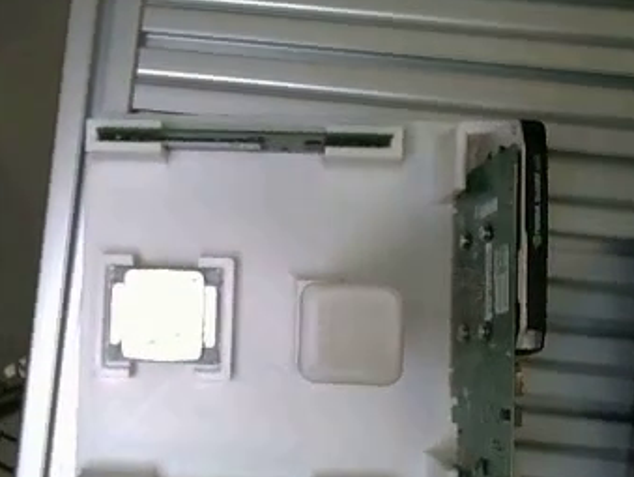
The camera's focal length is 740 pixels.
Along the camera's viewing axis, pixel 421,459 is 349 millimetres out.
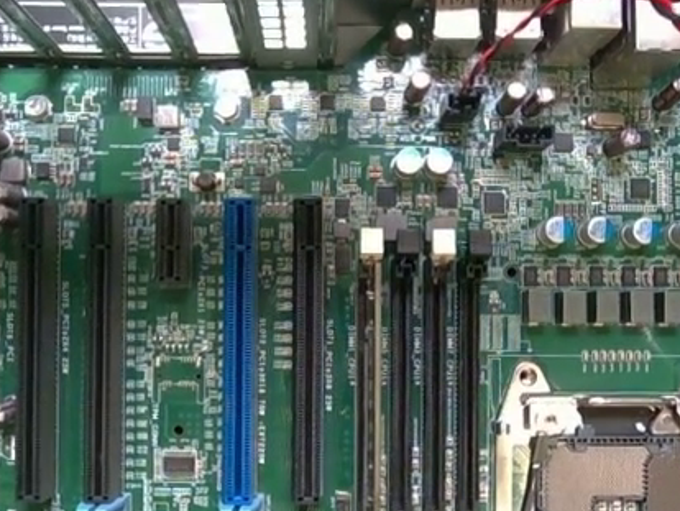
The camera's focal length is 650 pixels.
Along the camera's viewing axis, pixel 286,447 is 195 millimetres out.
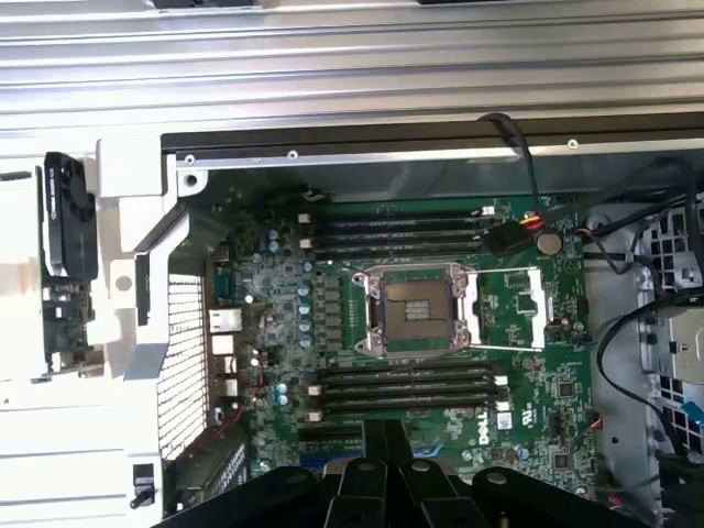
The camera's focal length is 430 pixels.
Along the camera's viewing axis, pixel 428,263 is 362 millimetres out.
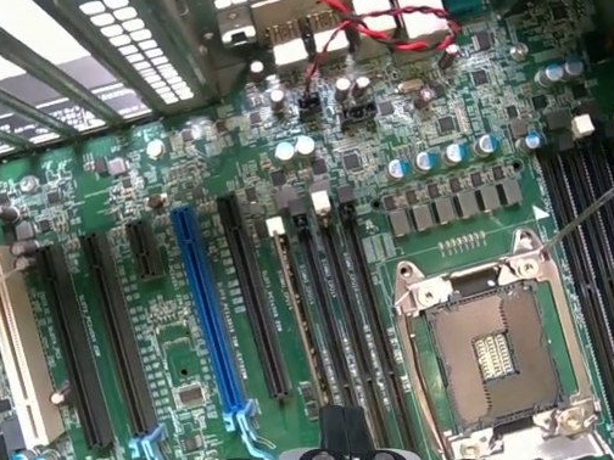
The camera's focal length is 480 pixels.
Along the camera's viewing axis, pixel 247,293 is 203 millimetres out.
